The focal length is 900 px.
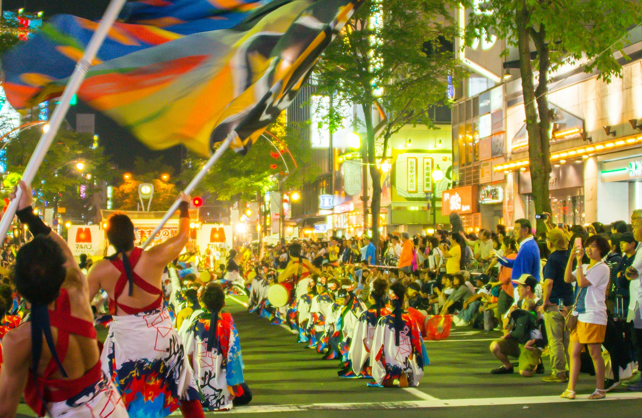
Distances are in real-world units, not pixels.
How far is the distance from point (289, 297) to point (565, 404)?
11.8 metres

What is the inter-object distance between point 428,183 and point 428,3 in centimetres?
2851

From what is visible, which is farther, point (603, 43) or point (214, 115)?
point (603, 43)

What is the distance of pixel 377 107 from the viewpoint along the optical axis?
3241 cm

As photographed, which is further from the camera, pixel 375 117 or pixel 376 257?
pixel 375 117

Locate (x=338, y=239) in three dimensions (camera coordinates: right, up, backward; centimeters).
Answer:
(68, -120, -3579)

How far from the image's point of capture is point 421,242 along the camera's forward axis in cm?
2537

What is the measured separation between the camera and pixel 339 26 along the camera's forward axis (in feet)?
20.2

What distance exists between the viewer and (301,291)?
62.6 feet

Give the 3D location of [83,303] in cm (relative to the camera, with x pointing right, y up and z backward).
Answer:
(-113, -45, -422)

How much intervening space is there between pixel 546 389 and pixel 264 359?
5.32 meters

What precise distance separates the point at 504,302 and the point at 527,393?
679 centimetres

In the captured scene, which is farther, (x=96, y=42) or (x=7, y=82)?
(x=7, y=82)

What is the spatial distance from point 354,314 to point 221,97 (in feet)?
24.6

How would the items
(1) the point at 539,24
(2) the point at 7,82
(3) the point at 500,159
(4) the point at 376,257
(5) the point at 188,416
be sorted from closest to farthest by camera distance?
1. (2) the point at 7,82
2. (5) the point at 188,416
3. (1) the point at 539,24
4. (4) the point at 376,257
5. (3) the point at 500,159

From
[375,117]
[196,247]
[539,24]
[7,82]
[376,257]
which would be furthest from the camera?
[375,117]

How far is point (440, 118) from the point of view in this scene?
6225 centimetres

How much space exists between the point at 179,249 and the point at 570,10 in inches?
611

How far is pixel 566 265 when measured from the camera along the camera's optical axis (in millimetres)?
11741

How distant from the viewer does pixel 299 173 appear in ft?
230

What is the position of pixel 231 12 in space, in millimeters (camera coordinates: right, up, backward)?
(-593, 1299, -5896)

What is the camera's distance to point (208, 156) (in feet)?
20.6

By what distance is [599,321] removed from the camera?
10305 millimetres
